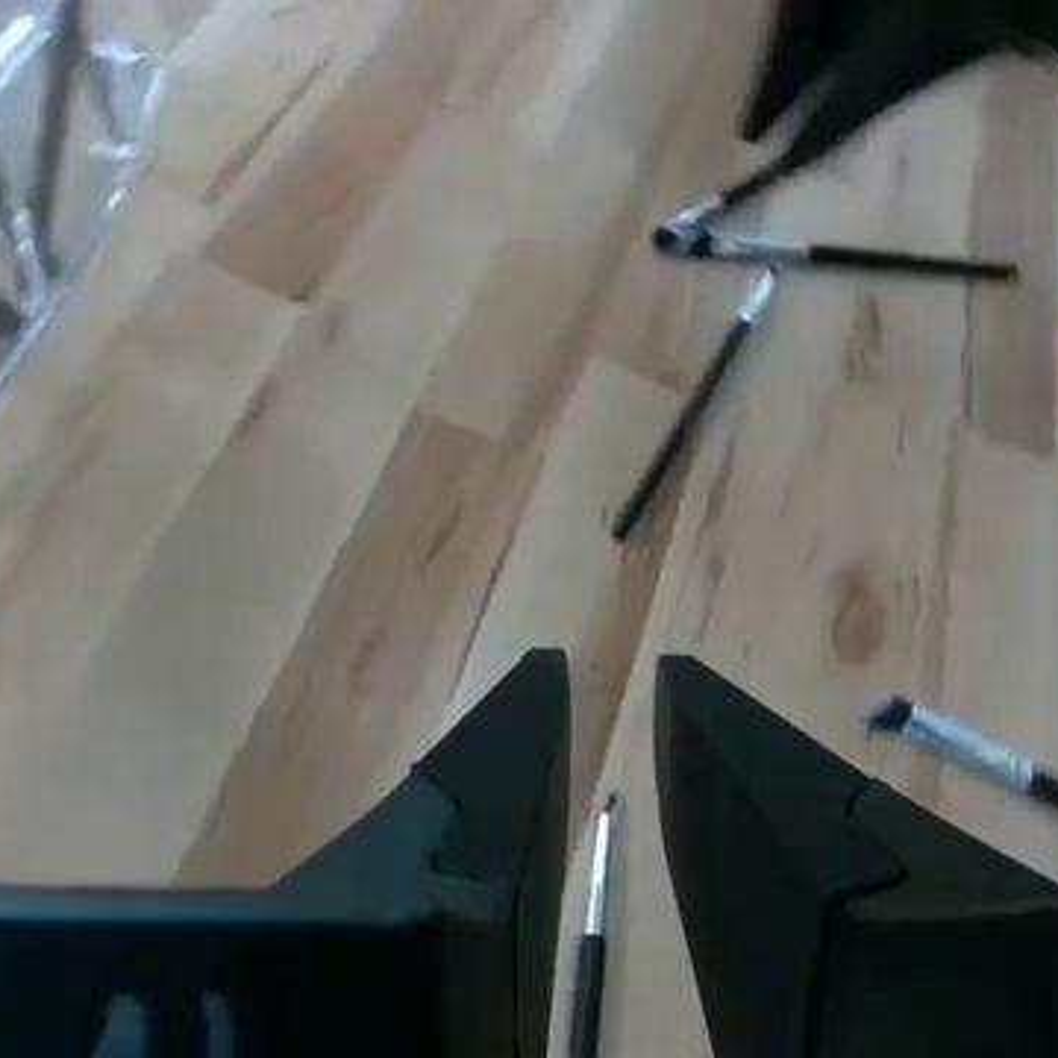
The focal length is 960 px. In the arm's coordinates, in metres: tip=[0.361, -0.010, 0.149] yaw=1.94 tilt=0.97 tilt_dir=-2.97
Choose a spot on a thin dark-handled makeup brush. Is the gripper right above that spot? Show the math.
Thin dark-handled makeup brush: at (903, 718)
Where the gripper would land: (423, 940)
Offset right in the image ≈ 0.136 m
Offset up in the image ≈ 0.067 m
Image right, in the arm's axes = (cos(yaw), sin(yaw)) = (cos(1.94), sin(1.94)) = (-0.361, 0.933)
Image up, in the arm's axes = (-sin(yaw), cos(yaw)) = (-0.933, -0.361)
Move = offset right · image right + offset up · image up = 0.136 · (-0.361, 0.933) + 0.067 · (-0.933, -0.361) = (-0.112, 0.103) m
New position = tip + move = (0.361, -0.010) + (-0.112, 0.103) = (0.249, 0.093) m
Length of the move = √((-0.112)² + 0.103²) = 0.152 m
Lined up (within 0.02 m)? 0.152 ≥ 0.02, so no
